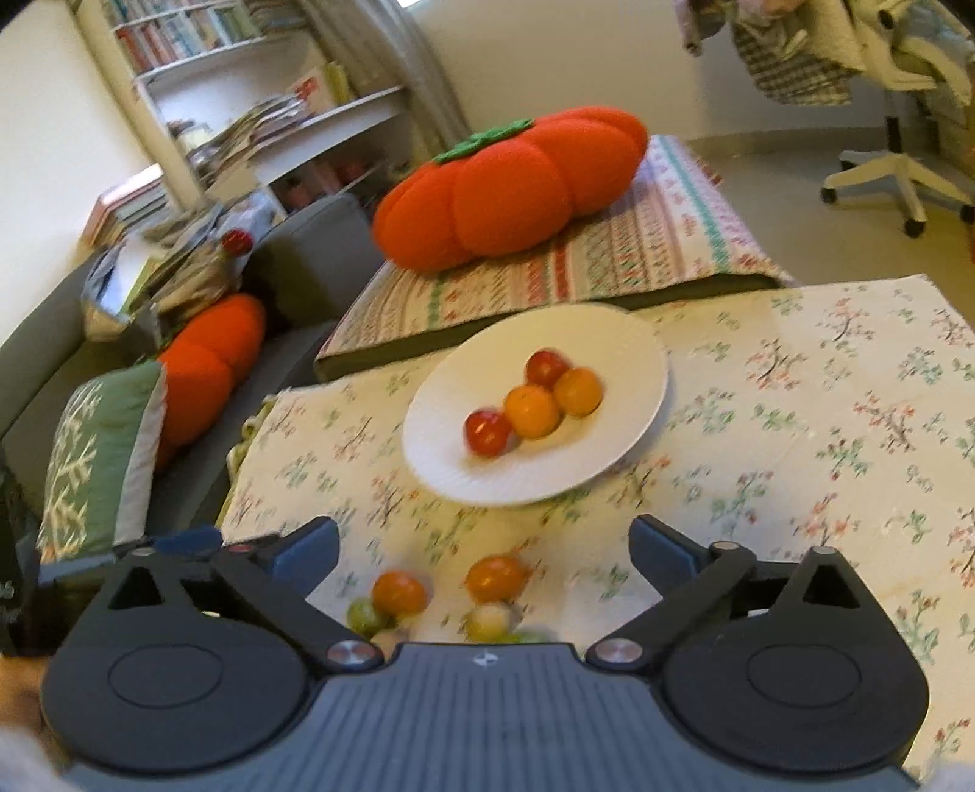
[request] In the picture, would the red tomato near (x=485, y=427) be moved right or left to get to the patterned cushion near (x=671, y=234)?
[reply] Right.
[request] is the patterned cushion near (x=671, y=234) down or up from the red tomato near (x=485, y=427) in the photo? one word answer
[reply] Up.
[request] To be placed on the orange pumpkin pillow near (x=509, y=188), does the white plate near (x=617, y=345) have to go down or up in the frame?
[reply] Up.
[request] To place the patterned cushion near (x=671, y=234) at the orange pumpkin pillow near (x=509, y=188), which direction across the image would it travel, left or right?
[reply] Left.
[request] Is the width of the red tomato near (x=485, y=427) under 0.02 meters?
[reply] Nope.
